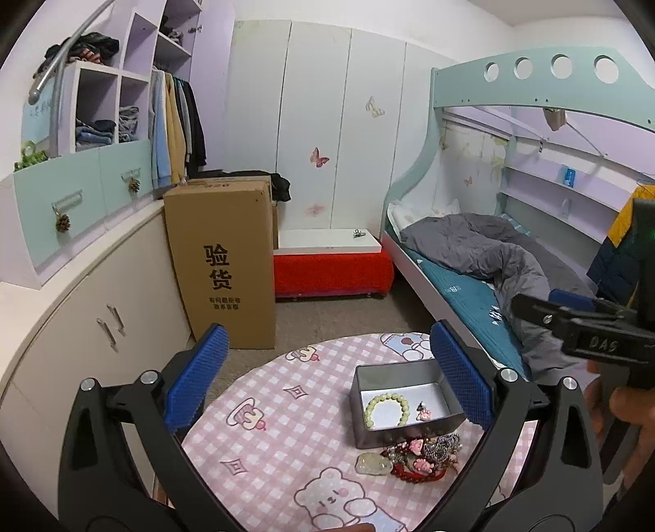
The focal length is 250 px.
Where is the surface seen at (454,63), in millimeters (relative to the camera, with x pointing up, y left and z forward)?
(1450, -950, 1345)

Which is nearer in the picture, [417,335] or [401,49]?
[417,335]

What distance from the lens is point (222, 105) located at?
48.29 inches

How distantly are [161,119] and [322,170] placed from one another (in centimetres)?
104.7

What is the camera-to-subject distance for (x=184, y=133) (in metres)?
1.03

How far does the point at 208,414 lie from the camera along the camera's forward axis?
0.26 m

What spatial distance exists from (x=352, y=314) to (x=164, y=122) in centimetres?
148.8

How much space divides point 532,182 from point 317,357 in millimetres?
2130

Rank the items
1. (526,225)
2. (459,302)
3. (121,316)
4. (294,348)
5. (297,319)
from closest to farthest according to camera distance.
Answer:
(121,316), (459,302), (294,348), (297,319), (526,225)

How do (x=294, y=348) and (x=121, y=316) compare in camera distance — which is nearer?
(x=121, y=316)

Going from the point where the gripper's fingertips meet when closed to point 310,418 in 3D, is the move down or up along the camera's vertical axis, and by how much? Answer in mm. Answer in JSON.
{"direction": "down", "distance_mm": 181}

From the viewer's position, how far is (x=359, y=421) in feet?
0.78

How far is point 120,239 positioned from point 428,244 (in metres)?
1.46

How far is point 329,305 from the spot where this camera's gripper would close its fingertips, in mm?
1511

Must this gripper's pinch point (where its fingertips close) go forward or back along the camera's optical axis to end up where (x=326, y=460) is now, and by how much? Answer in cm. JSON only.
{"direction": "forward", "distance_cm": 9.4}

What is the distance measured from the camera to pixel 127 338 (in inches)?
22.71

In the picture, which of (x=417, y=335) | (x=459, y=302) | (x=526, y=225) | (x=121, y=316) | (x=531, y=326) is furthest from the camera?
(x=526, y=225)

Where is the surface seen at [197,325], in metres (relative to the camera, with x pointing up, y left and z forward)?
(-0.368, 0.666, 1.123)

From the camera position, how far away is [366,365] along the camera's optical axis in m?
0.29

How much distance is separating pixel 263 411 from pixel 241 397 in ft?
0.13

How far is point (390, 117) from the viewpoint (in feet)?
4.93

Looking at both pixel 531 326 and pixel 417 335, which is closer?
pixel 417 335

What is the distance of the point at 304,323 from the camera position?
1454 millimetres

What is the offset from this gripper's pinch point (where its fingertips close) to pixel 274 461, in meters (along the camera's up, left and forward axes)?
(-0.210, 0.064, 0.086)

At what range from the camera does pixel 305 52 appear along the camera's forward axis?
4.030 feet

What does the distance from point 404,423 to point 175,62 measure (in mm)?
1893

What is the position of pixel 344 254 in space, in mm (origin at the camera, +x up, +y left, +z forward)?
(-8, -86, 1501)
